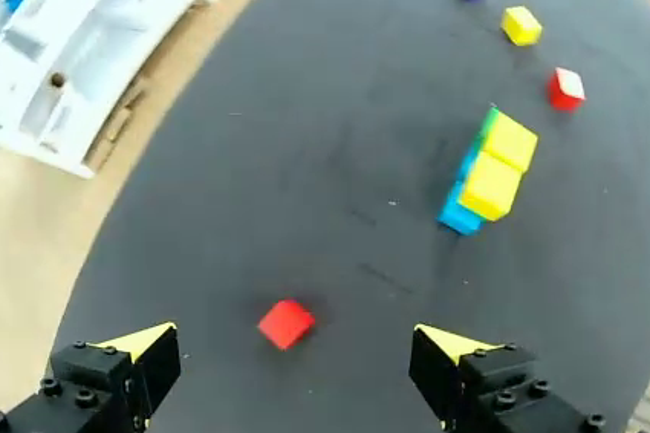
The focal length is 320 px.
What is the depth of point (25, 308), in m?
1.35
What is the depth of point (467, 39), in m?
0.28
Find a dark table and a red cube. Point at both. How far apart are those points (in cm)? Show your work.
Dark table: pixel (294, 144), depth ≈ 30.9 cm
Red cube: pixel (286, 322), depth ≈ 24.8 cm
Offset in the image plane ≈ 15.4 cm
Depth offset = 30.9 - 24.8 = 6.1 cm
Total distance = sqrt(offset in the image plane^2 + depth offset^2) = sqrt(15.4^2 + 6.1^2) = 16.6 cm
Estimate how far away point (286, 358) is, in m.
0.27
